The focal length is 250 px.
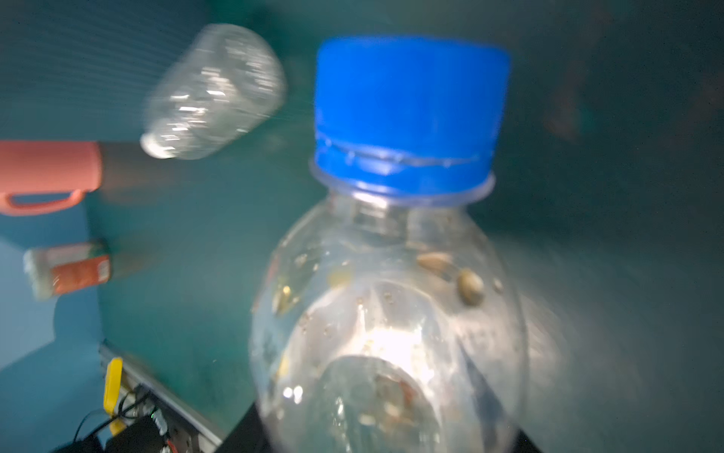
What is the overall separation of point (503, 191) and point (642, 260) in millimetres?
65

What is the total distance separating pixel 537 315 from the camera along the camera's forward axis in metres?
0.143

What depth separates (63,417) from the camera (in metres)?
0.564

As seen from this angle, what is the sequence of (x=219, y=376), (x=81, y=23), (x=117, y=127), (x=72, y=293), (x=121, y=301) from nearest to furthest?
1. (x=81, y=23)
2. (x=117, y=127)
3. (x=219, y=376)
4. (x=121, y=301)
5. (x=72, y=293)

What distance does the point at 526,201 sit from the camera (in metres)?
0.139

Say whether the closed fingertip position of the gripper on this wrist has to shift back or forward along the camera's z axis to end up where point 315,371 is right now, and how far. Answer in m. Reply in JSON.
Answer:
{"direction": "back", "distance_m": 0.034}

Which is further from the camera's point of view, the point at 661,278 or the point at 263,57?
the point at 263,57

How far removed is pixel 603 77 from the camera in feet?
0.389

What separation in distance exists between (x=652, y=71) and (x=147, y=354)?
0.670 m

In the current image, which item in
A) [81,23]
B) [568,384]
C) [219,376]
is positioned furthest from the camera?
[219,376]

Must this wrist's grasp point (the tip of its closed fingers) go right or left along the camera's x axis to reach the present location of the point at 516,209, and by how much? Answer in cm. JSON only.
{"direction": "right", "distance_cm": 8.6}

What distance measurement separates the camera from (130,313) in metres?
0.460

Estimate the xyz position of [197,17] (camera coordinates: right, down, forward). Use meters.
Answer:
(-0.158, -0.168, 0.240)

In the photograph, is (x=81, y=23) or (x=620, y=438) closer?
(x=620, y=438)

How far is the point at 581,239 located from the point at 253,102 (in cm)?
22.3

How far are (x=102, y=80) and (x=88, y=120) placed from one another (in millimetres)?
41

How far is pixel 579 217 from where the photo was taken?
5.07 inches

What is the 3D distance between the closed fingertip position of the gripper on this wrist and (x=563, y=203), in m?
0.123

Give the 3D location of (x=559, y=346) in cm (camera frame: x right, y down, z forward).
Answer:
(10.7, 7.1, 13.9)

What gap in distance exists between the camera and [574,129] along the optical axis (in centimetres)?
12.6

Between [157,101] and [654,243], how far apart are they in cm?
33.1

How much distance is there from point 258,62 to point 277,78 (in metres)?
0.017

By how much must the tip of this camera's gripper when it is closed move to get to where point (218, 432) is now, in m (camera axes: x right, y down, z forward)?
(-0.195, 0.234, 0.248)

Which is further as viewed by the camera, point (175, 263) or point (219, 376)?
point (175, 263)

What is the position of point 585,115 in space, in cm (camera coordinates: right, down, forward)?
(10.8, -4.2, 12.3)

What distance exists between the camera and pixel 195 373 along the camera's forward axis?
356mm

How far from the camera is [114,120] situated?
0.232 meters
